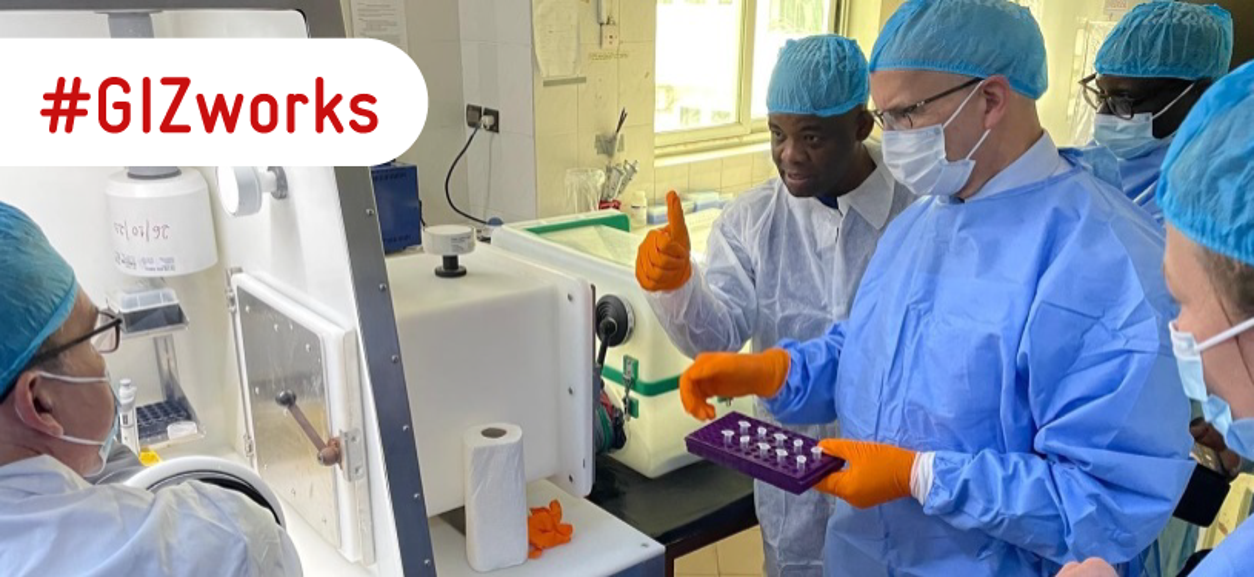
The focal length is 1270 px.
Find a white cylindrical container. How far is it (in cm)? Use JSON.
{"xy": [160, 223], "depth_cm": 171.6}
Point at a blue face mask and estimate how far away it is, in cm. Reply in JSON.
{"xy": [90, 442], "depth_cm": 130.8}
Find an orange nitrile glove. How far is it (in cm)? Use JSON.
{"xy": [731, 379], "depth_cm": 173.0}
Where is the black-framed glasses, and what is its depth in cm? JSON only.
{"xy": [910, 111], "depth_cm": 158.6}
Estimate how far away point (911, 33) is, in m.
1.566
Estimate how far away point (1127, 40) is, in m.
2.247
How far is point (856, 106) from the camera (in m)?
1.926
